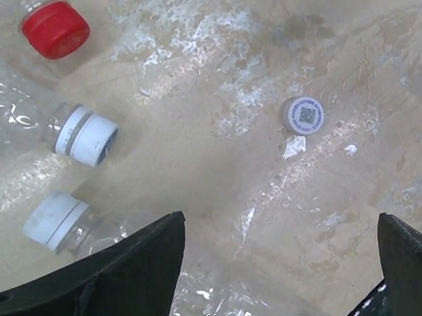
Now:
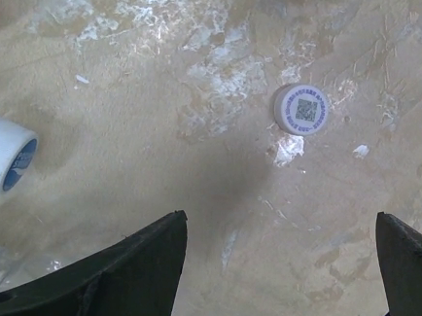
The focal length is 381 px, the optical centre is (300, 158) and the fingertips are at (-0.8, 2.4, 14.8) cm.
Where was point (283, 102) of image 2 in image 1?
[290, 109]
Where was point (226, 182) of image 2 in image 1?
[246, 170]
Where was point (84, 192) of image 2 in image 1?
[143, 173]
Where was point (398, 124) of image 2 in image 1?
[379, 129]
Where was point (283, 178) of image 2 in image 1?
[290, 169]
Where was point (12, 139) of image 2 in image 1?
[106, 127]
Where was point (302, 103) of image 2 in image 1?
[304, 110]
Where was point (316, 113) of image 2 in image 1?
[315, 117]
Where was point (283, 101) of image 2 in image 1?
[290, 109]
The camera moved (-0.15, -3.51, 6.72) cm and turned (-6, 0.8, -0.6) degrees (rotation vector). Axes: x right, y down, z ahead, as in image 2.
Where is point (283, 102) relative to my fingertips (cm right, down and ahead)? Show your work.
Match in image 1: (290, 109)
Lens distortion: small
With the camera's turn undone = (290, 109) rotated by (6, -0.8, 0.6) degrees = (285, 68)
Parallax in y = 68 - 102 = -34 px
Pixels from centre = 68 - 158 = -90 px
Depth = (focal length · move down - pixels from centre · move ahead) / parallax = (381 · (-3.51) - (-90) · 6.72) / (-34) = (-1337.31 - (-604.8)) / (-34) = -732.51 / (-34) = 21.5 cm
Right of the camera = (x - centre x) · depth / focal length = (283 - 300) · 21.5 / 381 = -1.0 cm
Down from the camera = (y - centre y) · depth / focal length = (102 - 158) · 21.5 / 381 = -3.2 cm
From the fingertips = (right, down, depth) - fingertips = (-1.0, -3.2, 21.5) - (-0.8, 2.4, 14.8) = (-0.2, -5.6, 6.7) cm
Between the fingers? no
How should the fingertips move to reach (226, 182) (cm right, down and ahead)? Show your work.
Match in image 1: (246, 170)
Lens distortion: small
With the camera's turn undone = (246, 170) rotated by (6, -0.8, 0.6) degrees = (241, 129)
Parallax in y = 129 - 182 = -53 px
Pixels from centre = 129 - 158 = -29 px
Depth = (focal length · move down - pixels from centre · move ahead) / parallax = (381 · (-3.51) - (-29) · 6.72) / (-53) = (-1337.31 - (-194.88)) / (-53) = -1142.43 / (-53) = 21.6 cm
Right of the camera = (x - centre x) · depth / focal length = (226 - 300) · 21.6 / 381 = -4.2 cm
Down from the camera = (y - centre y) · depth / focal length = (182 - 158) · 21.6 / 381 = 1.4 cm
From the fingertips = (right, down, depth) - fingertips = (-4.2, 1.4, 21.6) - (-0.8, 2.4, 14.8) = (-3.4, -1.0, 6.8) cm
Between the fingers? no
